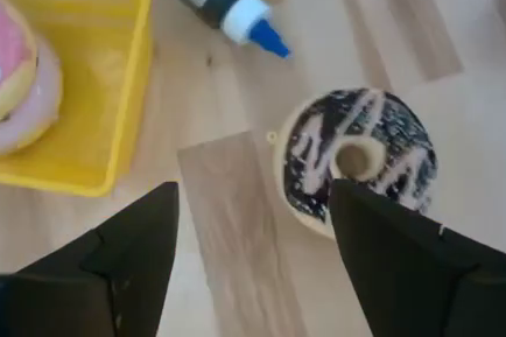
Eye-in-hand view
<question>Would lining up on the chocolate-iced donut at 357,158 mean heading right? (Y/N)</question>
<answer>Y</answer>
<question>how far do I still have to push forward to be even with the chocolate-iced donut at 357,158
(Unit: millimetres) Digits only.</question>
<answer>85</answer>
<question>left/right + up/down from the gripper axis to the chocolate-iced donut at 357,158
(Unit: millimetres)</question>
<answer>59 to the right; 26 down</answer>
